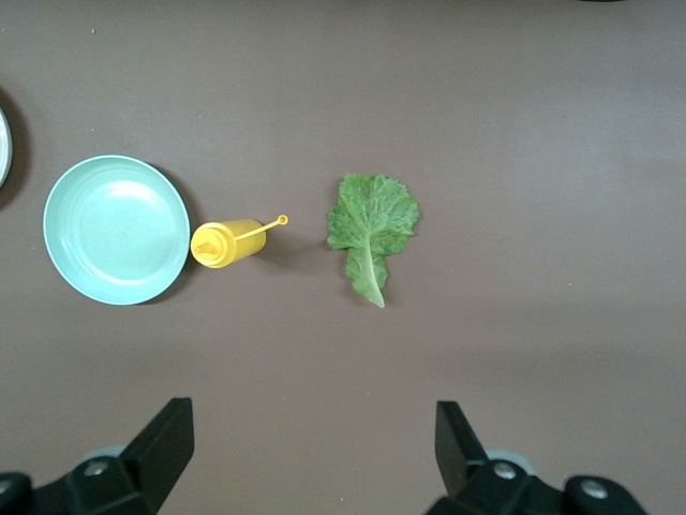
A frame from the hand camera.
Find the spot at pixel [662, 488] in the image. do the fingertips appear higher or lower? The fingertips are higher in the image.
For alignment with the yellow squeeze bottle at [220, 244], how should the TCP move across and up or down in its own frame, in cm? It's 11.2 cm left and 4.5 cm up in the gripper's frame.
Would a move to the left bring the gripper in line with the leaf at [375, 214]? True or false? False
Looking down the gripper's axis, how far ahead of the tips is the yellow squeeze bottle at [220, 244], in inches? It's 10.2 in.
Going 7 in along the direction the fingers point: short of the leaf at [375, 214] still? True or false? True
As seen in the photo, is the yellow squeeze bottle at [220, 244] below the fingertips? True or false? False.
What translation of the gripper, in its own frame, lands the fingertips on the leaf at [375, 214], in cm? The TCP reaches the leaf at [375, 214] after a tool-frame translation of 5.3 cm right, 7.4 cm up and 38.4 cm forward.
